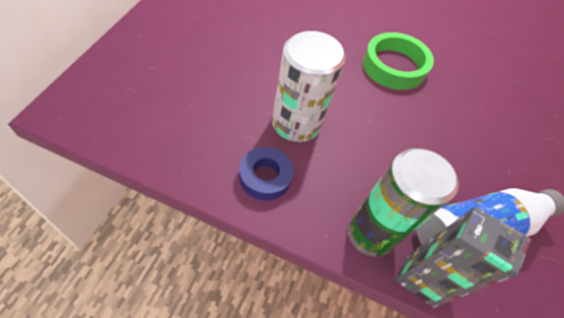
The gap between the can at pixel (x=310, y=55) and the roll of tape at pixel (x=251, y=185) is 3 cm.
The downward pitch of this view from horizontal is 55 degrees.
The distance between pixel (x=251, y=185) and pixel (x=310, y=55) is 15 cm.
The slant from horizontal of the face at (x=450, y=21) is 0 degrees.
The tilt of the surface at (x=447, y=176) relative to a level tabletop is 0 degrees.
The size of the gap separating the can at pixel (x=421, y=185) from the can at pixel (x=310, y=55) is 11 cm.
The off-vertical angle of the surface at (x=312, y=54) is 90 degrees.
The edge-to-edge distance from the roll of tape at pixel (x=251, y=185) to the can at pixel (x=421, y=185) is 8 cm.
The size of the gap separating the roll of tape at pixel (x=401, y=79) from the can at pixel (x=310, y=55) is 12 cm.
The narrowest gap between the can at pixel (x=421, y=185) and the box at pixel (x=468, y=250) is 2 cm.
